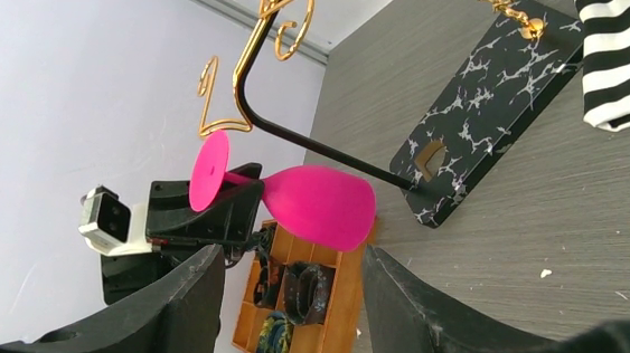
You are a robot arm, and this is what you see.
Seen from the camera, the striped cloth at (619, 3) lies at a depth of 39.4 cm.
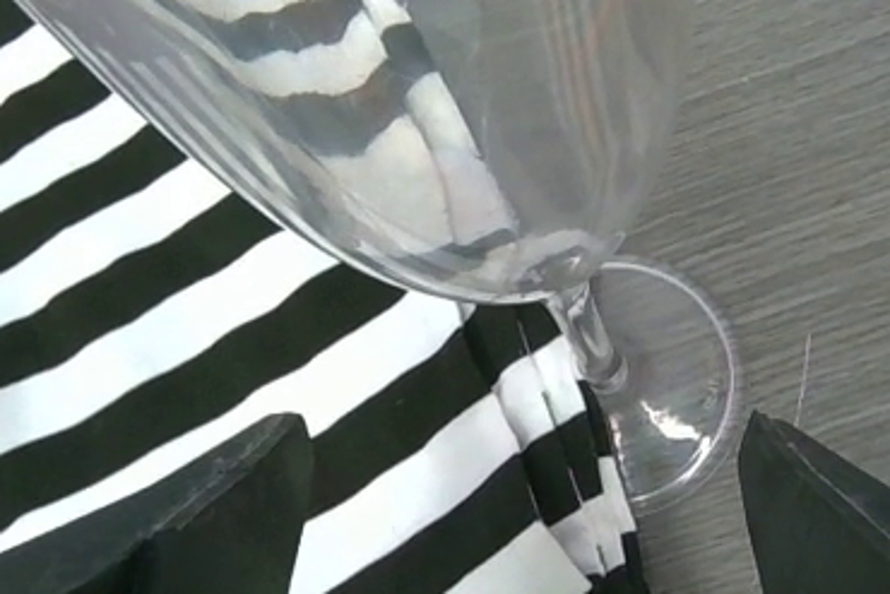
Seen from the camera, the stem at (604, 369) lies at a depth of 22.2 cm.
